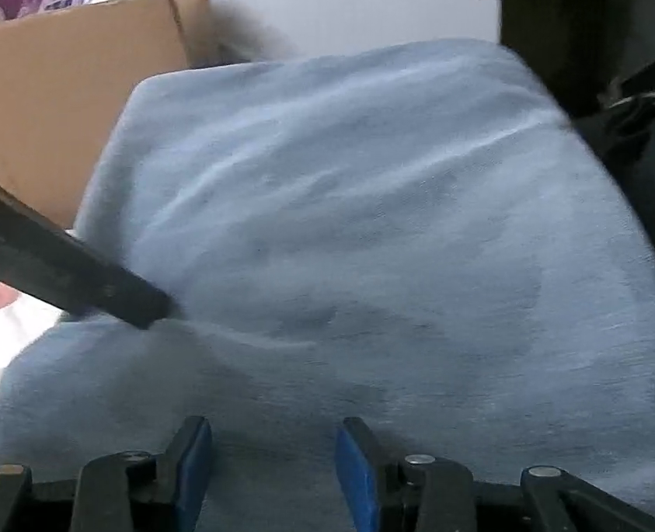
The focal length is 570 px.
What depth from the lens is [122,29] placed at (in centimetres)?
37.1

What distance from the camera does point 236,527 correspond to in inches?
5.14

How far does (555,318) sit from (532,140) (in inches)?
3.70

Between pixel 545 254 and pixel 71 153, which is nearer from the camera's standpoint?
pixel 545 254

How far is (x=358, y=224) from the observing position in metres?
0.221

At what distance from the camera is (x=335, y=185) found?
0.771 ft

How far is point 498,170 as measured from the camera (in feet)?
0.765

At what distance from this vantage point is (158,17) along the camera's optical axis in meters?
0.361

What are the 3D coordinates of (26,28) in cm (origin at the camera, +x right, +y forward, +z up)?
(-23.3, 38.4, 19.3)

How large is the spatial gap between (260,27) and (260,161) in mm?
207

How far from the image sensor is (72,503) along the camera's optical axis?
79mm

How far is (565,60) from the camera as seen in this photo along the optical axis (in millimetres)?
571

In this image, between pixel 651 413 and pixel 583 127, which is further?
pixel 583 127

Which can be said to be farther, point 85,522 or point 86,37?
point 86,37

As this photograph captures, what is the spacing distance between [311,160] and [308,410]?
12.5cm

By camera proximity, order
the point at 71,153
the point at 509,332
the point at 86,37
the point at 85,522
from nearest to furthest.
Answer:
the point at 85,522, the point at 509,332, the point at 86,37, the point at 71,153

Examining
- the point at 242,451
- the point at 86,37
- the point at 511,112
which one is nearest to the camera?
the point at 242,451

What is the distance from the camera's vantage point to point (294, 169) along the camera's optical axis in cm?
24.3

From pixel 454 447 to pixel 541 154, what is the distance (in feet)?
0.458

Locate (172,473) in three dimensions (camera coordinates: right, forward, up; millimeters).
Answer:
(-27, 95, -37)

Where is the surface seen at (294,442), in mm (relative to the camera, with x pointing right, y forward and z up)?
(-8, 147, -46)

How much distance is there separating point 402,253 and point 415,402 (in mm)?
63

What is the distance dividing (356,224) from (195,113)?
118 mm
